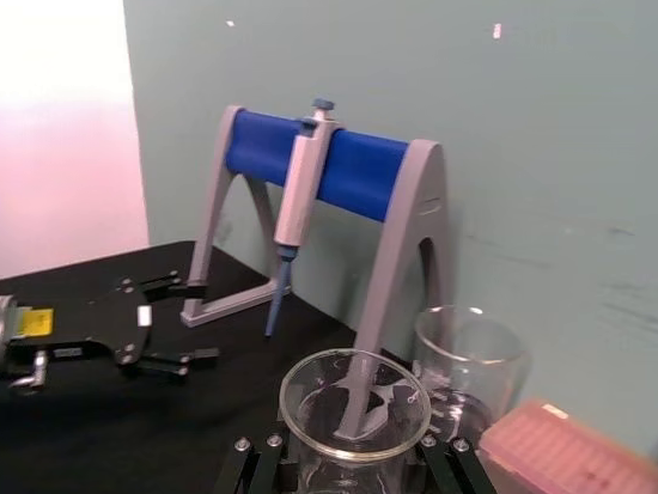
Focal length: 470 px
> Is the surface at column 276, row 29 more in the foreground than the surface at column 556, row 422?
Nope
> Please verify whether the lens is less than 8.5 in from the surface at column 292, row 133.
Nope
> Give the 3D distance separating the surface at column 292, row 133 and the surface at column 107, row 324. I need it in inches.
Roughly 9.8 in
> Is the surface at column 481, row 213 nearer than 9.1 in to the camera or not?
Nope
> What distance separates the surface at column 107, row 324 from the camera, in inches?
Roughly 14.3 in
> Please tell me the depth of the surface at column 318, row 171 as seen from the camera. I need it in inches.
Roughly 17.0 in
